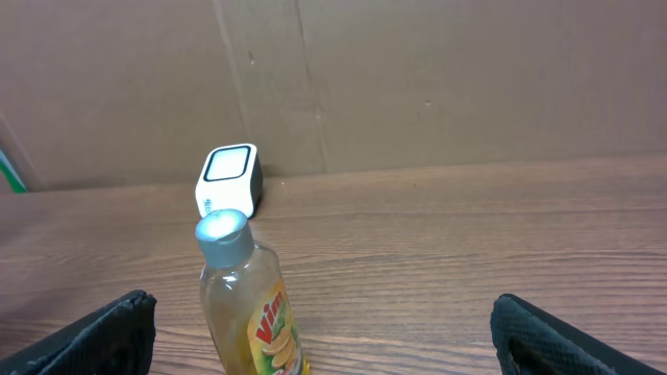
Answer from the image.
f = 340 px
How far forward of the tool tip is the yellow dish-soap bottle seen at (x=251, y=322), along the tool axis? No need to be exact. ~88 mm
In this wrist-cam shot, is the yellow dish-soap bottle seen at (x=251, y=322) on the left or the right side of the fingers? left
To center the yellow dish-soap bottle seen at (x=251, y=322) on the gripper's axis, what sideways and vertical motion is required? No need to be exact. left 51 mm, then down 97 mm
